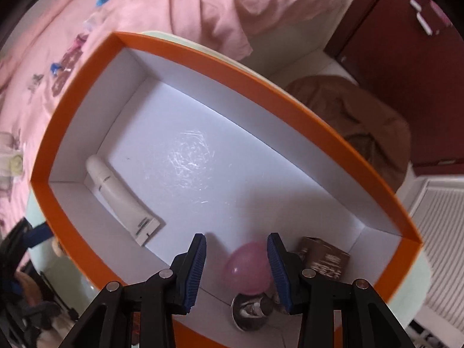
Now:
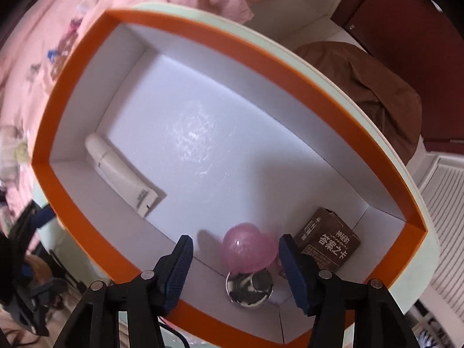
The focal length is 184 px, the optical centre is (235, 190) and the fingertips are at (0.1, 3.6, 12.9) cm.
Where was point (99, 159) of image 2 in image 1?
[100, 182]
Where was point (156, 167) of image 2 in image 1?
[157, 195]
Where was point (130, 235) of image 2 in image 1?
[129, 262]
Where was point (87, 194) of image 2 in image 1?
[87, 217]
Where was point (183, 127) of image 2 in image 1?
[183, 157]
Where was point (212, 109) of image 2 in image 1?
[213, 139]
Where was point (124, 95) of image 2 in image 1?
[126, 120]
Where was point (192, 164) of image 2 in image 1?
[193, 193]
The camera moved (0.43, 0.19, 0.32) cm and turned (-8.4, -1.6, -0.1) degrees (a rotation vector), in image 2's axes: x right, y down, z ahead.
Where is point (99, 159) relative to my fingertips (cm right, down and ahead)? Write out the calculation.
In image 1: (100, 182)
Lens distortion: too large to triangulate
Estimated depth ≈ 14.3 cm
Right of the camera ≈ -13.3 cm
Down from the camera ≈ -3.1 cm
Offset = (right, down, depth) - fingertips = (-13.3, -3.1, 14.3) - (0.1, 3.6, 12.9) = (-13.4, -6.7, 1.4) cm
Between the fingers? no
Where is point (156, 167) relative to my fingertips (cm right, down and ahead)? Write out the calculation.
In image 1: (157, 195)
Lens distortion: small
Without the rotation = (157, 195) rotated by (8.4, 1.6, 0.1) degrees = (163, 168)
Parallax in x = 163 - 156 = 7 px, too small to triangulate
Estimated depth ≈ 15.7 cm
Right of the camera ≈ -7.2 cm
Down from the camera ≈ -2.1 cm
Offset = (right, down, depth) - fingertips = (-7.2, -2.1, 15.7) - (0.1, 3.6, 12.9) = (-7.3, -5.7, 2.8) cm
Between the fingers? no
